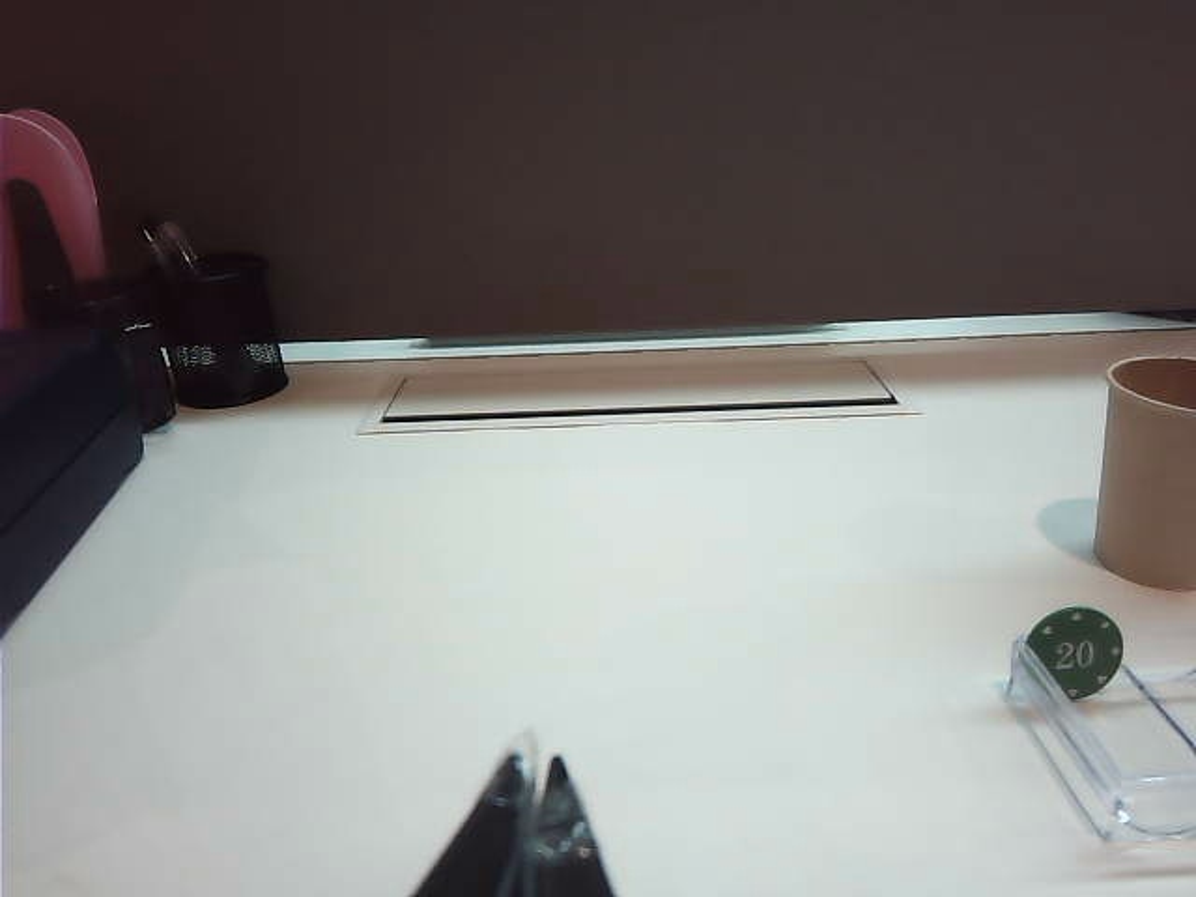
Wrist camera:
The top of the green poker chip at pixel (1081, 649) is 3.7 centimeters above the table.
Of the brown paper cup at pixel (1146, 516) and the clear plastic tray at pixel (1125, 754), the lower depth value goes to the clear plastic tray.
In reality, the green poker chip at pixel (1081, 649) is 3.0 centimeters wide.
